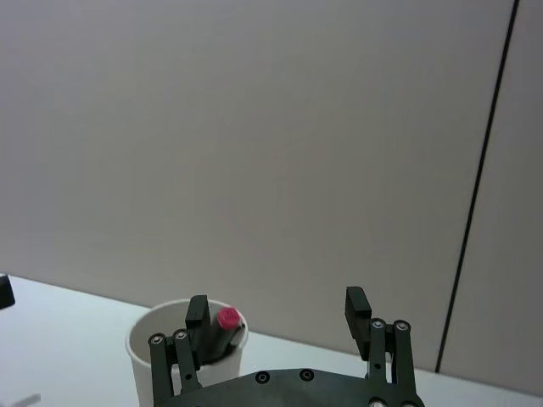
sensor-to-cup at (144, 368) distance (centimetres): 21
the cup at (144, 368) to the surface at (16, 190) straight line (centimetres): 42
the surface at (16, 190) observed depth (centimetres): 48
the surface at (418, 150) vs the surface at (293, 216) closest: surface at (418, 150)
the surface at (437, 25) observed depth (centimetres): 28
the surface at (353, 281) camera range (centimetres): 37
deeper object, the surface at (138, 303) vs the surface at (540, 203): surface at (138, 303)
